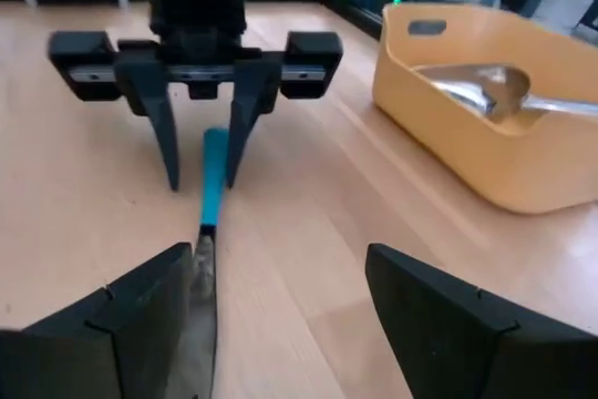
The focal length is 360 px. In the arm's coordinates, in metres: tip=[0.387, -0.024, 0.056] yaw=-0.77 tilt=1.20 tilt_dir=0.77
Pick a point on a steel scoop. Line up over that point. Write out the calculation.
Steel scoop: at (478, 89)
Going straight down, the gripper lands at: (259, 359)
Offset right in the picture ≈ 0.181 m
Offset up in the picture ≈ 0.209 m
Picture right, in the arm's axes = (cos(yaw), sin(yaw)) = (cos(-0.77), sin(-0.77)) = (0.718, -0.696)
Picture up, in the arm's axes = (-sin(yaw), cos(yaw)) = (0.696, 0.718)
Move = offset right * picture right + offset up * picture up = 0.181 * (0.718, -0.696) + 0.209 * (0.696, 0.718) = (0.275, 0.024) m
Target = tip + move = (0.387, -0.024) + (0.275, 0.024) = (0.662, 0.000) m
Length of the move = sqrt(0.275^2 + 0.024^2) = 0.276 m
Lined up before the move (within 0.02 m)? 0.276 >= 0.02, so no
